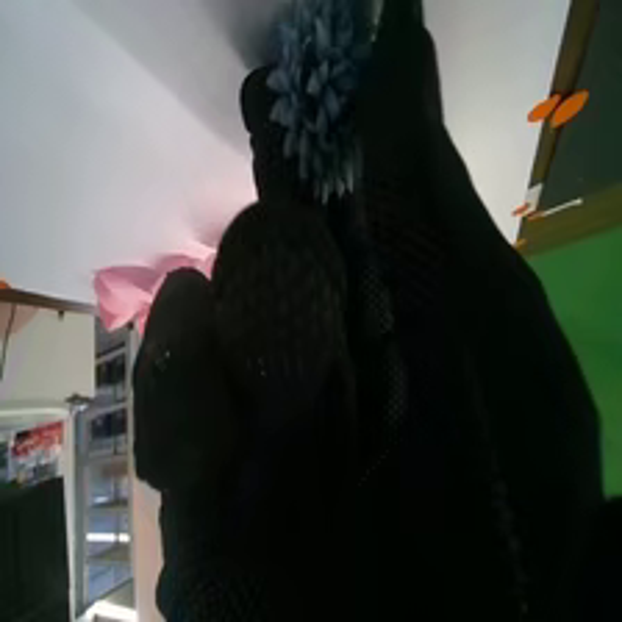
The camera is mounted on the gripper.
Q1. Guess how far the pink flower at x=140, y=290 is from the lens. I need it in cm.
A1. approximately 20.6 cm

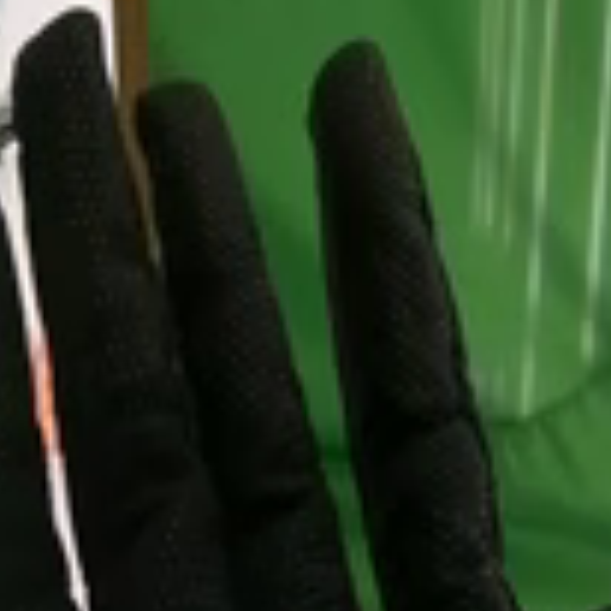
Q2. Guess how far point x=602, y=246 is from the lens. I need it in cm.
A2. approximately 59.7 cm

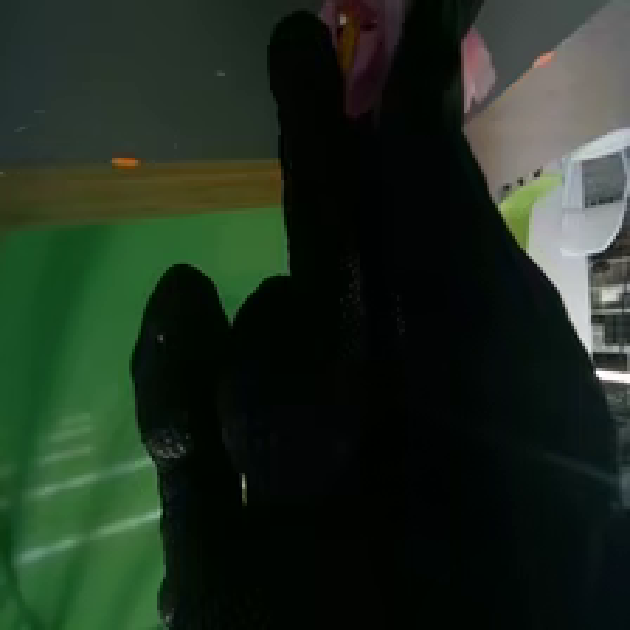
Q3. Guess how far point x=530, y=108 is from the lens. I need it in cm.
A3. approximately 29.3 cm

